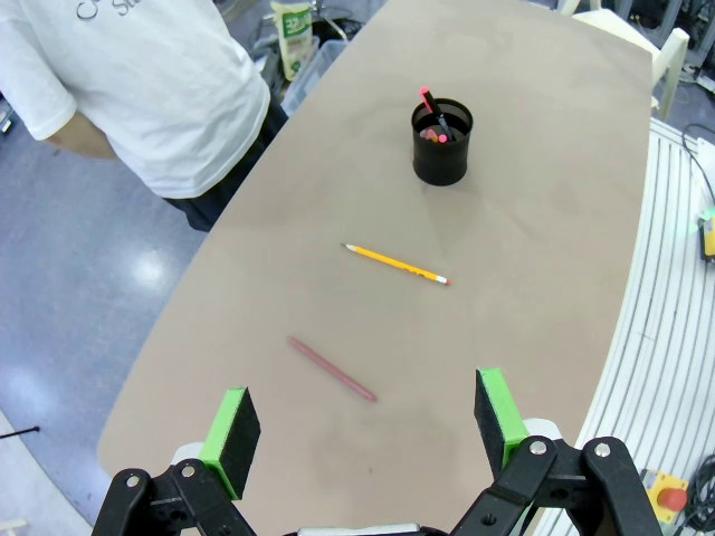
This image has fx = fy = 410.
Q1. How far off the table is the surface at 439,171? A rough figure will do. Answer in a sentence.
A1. The surface at 439,171 is 3 cm above the table.

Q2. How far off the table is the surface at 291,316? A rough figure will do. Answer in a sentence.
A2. Measured up from the table, the surface at 291,316 is at 0 cm.

